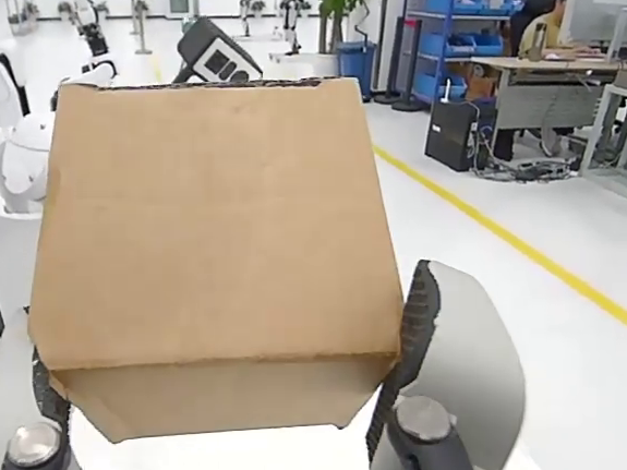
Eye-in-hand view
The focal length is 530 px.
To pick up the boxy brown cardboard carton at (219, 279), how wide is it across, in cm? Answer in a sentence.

To fit around the boxy brown cardboard carton at (219, 279), the fingers should spread 8.0 centimetres.

